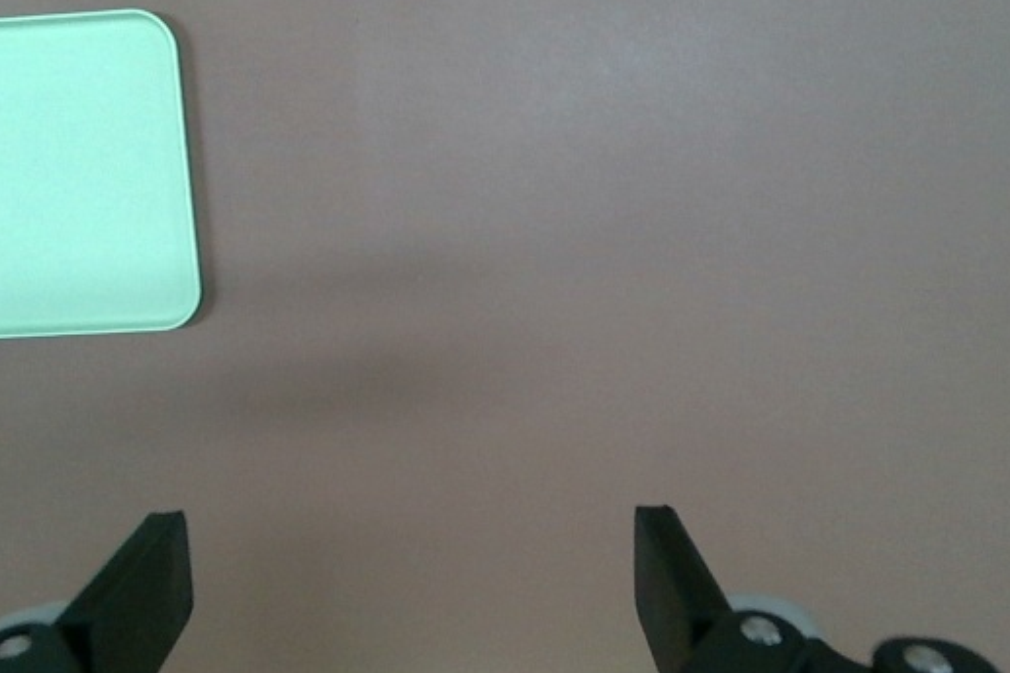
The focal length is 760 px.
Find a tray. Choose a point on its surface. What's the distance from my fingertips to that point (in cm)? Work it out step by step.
Where the fingertips would meet: pixel (413, 519), depth ≈ 16.4 cm
Tray: pixel (12, 196), depth ≈ 63.4 cm
Ahead = object depth - fingertip depth = 63.4 - 16.4 = 47.0 cm
Right of the fingertips ≈ -36.9 cm
Down from the fingertips ≈ -10.0 cm
Distance = √(ahead² + right² + down²) = √(47.0² + (-36.9)² + (-10.0)²) = 60.6 cm
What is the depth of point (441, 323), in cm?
63.7
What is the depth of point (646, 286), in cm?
62.6
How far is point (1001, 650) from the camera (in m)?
0.653
